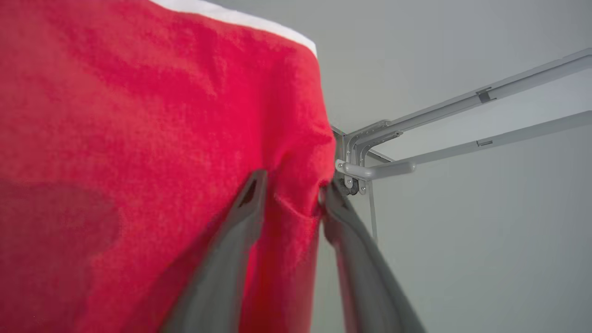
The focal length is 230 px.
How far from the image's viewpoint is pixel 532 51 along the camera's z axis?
1.176 feet

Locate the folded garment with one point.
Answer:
(138, 138)

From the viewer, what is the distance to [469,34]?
0.36m
